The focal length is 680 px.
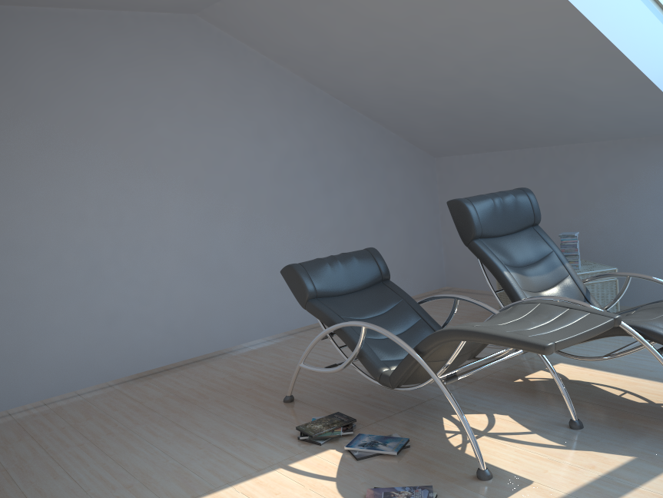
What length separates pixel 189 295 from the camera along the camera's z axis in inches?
230

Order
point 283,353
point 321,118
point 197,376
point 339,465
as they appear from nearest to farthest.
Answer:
point 339,465 < point 197,376 < point 283,353 < point 321,118

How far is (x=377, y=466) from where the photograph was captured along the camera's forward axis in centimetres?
351

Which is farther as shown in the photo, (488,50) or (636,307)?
(488,50)

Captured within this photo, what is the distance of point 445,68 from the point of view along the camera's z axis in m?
5.46

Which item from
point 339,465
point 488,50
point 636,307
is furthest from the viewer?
point 488,50

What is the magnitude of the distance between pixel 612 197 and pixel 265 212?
309 cm

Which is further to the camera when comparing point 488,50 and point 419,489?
point 488,50

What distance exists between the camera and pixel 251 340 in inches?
246

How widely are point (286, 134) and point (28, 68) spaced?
2274mm

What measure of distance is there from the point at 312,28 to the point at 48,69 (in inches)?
80.0

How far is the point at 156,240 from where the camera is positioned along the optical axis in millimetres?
5657

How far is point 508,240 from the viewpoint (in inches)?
181

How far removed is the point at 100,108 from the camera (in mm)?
5347

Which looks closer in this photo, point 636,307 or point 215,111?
point 636,307

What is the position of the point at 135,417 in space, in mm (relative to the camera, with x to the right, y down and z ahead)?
(-1339, 1152, 4665)

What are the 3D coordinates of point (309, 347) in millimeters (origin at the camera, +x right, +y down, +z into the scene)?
(-136, 624, 4305)

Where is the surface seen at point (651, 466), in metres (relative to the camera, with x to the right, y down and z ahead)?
(1.51, 1.02, 3.20)

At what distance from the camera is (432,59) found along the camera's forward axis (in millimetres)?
5368

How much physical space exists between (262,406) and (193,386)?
849 mm

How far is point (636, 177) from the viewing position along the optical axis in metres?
5.74

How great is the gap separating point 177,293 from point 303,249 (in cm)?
134

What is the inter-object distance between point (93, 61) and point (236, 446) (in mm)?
3197
